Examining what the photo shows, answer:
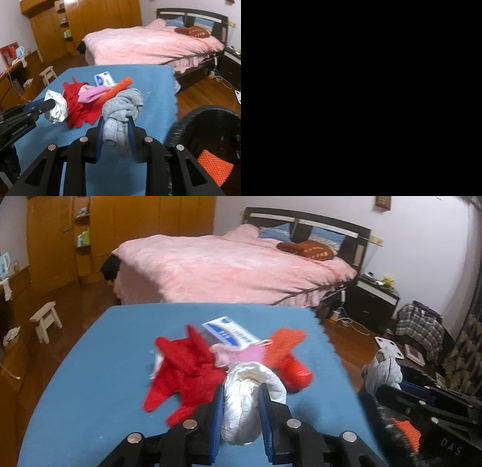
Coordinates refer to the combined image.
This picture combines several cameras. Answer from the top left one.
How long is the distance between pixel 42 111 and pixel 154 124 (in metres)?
0.233

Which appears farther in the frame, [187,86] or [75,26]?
[75,26]

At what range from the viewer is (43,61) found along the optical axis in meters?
2.815

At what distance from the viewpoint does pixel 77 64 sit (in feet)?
6.942

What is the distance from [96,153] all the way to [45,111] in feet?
0.423

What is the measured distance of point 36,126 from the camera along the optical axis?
10.44 inches

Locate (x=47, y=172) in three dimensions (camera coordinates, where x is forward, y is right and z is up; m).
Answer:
(0.040, -0.043, -0.045)

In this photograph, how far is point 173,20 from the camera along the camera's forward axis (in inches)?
61.52

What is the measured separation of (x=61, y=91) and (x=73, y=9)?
9.713 feet

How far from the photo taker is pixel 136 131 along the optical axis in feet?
0.303

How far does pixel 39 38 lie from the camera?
229.5 centimetres

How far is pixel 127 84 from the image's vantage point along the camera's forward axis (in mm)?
272

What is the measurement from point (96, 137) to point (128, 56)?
637mm

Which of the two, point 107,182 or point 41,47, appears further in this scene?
point 41,47

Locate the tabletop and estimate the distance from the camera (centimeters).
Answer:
[157, 91], 32.4 centimeters

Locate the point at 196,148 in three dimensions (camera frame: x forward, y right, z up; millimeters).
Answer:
(226, 229, -153)

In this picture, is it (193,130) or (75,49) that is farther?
(75,49)

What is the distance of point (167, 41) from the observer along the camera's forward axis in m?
0.735
